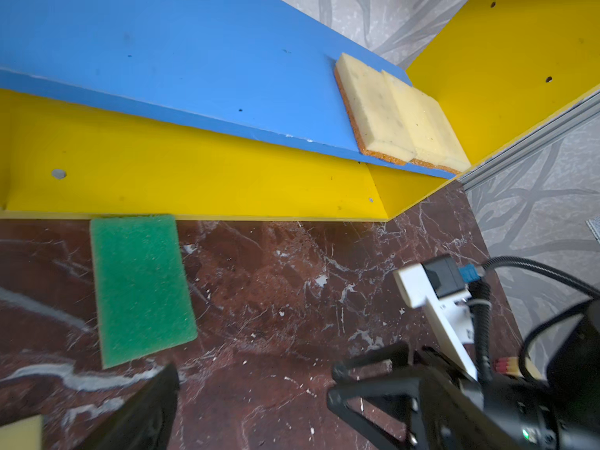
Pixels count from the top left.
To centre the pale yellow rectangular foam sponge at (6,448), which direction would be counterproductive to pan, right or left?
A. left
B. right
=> B
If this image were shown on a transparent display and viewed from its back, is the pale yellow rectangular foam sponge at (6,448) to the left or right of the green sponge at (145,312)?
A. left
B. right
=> B
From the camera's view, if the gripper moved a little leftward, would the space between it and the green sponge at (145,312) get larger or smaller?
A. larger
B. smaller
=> B
